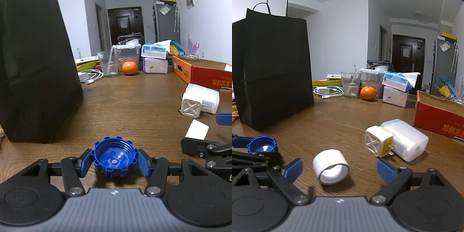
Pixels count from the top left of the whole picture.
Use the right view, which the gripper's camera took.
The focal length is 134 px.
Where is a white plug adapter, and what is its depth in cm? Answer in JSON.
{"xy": [379, 143], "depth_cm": 21.0}
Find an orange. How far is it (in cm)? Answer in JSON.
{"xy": [368, 93], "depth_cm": 50.6}
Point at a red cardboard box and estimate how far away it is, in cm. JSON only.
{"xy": [447, 121], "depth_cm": 26.7}
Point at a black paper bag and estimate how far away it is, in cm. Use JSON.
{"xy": [272, 71], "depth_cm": 29.7}
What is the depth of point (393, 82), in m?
0.46
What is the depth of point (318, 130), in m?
0.30
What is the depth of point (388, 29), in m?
3.20
